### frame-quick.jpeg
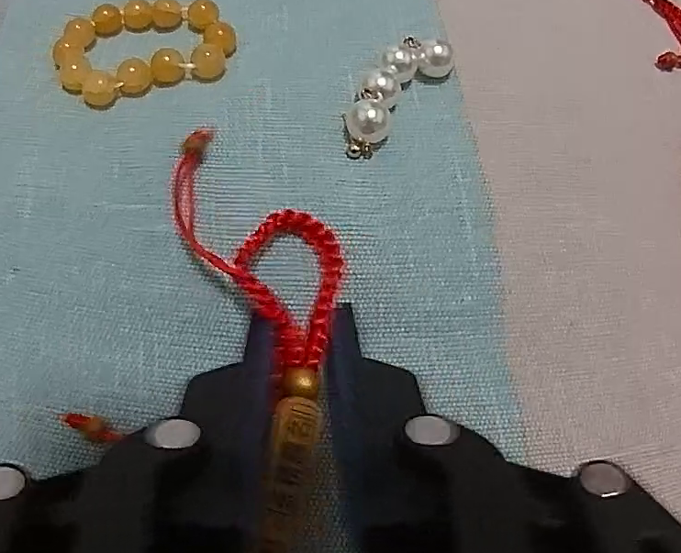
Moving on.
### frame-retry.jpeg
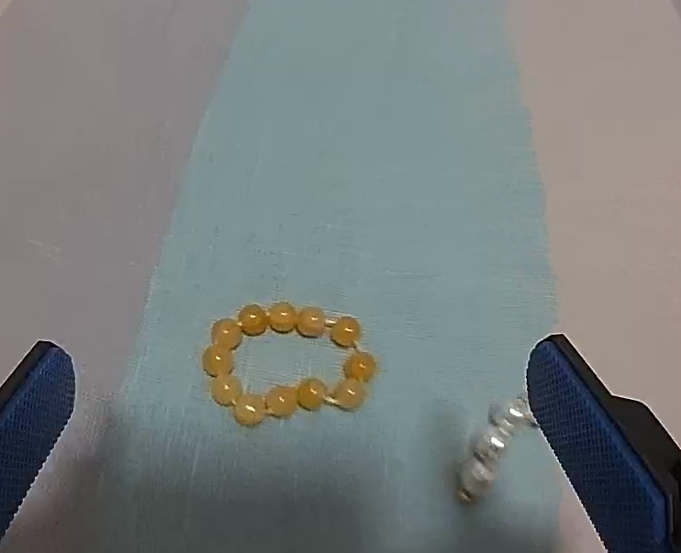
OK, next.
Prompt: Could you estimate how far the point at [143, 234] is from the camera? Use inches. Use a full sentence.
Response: The camera is separated from the point at [143, 234] by 7.8in.

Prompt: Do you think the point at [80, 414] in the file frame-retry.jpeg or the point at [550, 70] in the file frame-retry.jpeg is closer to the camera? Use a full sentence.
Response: The point at [80, 414] in the file frame-retry.jpeg and the point at [550, 70] in the file frame-retry.jpeg differ in depth, and the closer of them is the point at [80, 414] in the file frame-retry.jpeg.

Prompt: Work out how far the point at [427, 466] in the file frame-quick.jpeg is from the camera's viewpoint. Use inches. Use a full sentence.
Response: The estimated depth of the point at [427, 466] in the file frame-quick.jpeg from the camera is 3.0in.

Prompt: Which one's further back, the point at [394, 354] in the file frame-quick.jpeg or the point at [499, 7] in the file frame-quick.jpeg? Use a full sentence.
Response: As for the point at [394, 354] in the file frame-quick.jpeg and the point at [499, 7] in the file frame-quick.jpeg, the farther away is the point at [499, 7] in the file frame-quick.jpeg.

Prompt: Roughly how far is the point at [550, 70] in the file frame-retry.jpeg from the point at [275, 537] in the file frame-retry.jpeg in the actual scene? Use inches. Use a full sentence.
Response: The Euclidean distance from the point at [550, 70] in the file frame-retry.jpeg to the point at [275, 537] in the file frame-retry.jpeg measures 9.8in.

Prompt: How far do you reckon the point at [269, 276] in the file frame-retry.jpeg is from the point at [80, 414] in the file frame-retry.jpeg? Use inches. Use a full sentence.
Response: A straight line from the point at [269, 276] in the file frame-retry.jpeg to the point at [80, 414] in the file frame-retry.jpeg would be 3.2in long.

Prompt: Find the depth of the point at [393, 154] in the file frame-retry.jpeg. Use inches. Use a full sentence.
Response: Looking through the camera, the point at [393, 154] in the file frame-retry.jpeg is about 9.0in away.

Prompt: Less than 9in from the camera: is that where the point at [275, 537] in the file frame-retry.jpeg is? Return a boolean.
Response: True

